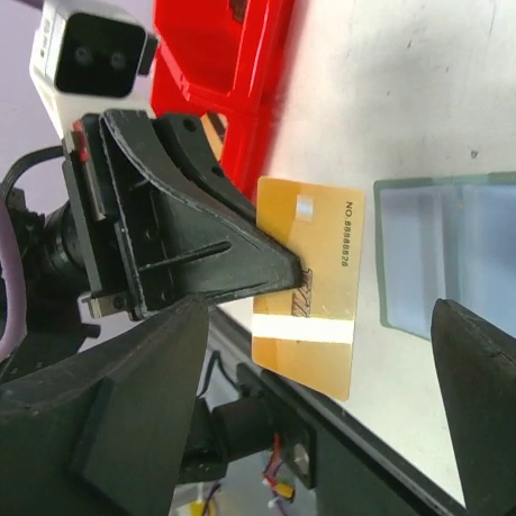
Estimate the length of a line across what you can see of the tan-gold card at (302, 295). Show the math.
Real span ≈ 8.1 cm
Endpoints: (296, 380), (312, 185)
Span in the image = √((312 − 296)² + (380 − 185)²) = 196 px
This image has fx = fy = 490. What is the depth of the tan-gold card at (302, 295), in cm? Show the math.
Distance = focal length × real span / span in the image = 490 × 8.1 / 196 = 20.2 cm
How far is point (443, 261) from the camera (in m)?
0.293
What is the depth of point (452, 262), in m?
0.286
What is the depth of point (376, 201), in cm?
35.1
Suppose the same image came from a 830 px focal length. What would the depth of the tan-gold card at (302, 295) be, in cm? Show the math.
Distance = focal length × real span / span in the image = 830 × 8.1 / 196 = 34.3 cm
